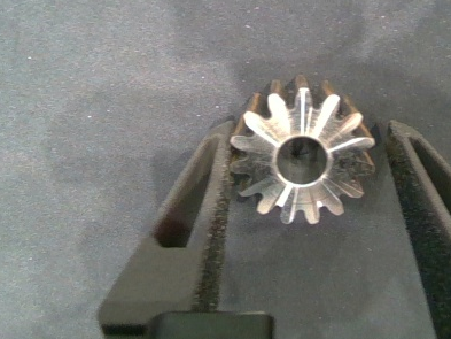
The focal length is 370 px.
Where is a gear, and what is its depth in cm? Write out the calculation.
Position in the image: (302, 160)
Edges: (277, 205), (333, 92)
Size in pixels = √((333 − 277)² + (205 − 92)²) = 126 px
True size ≈ 3.6 cm
Depth = focal length × true size / size in pixels = 370 × 3.6 / 126 = 10.6 cm
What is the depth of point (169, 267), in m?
0.072
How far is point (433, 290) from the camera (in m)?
0.084
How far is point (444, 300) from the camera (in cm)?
7.9
